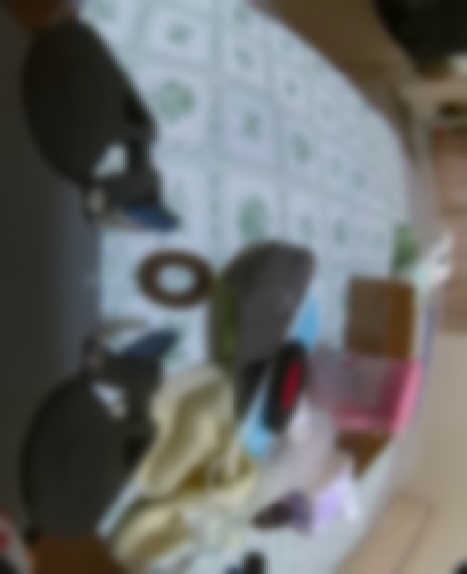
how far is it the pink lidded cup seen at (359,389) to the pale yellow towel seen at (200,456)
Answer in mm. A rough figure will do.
177 millimetres
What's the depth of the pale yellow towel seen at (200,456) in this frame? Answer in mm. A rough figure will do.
170 millimetres
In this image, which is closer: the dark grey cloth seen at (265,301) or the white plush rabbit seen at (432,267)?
the dark grey cloth
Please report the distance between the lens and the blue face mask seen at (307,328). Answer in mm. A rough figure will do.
276 millimetres
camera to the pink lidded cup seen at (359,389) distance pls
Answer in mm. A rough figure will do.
250 millimetres
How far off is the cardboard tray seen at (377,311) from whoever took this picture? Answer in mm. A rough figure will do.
338 millimetres
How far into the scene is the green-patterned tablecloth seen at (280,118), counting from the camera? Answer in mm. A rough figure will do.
272 millimetres
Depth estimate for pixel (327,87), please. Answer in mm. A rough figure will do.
351 millimetres
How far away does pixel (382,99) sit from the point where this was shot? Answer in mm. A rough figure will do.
1176 millimetres
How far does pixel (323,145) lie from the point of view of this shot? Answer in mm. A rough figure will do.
334 millimetres
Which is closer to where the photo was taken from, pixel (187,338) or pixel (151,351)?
pixel (151,351)
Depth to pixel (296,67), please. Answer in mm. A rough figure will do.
299 millimetres
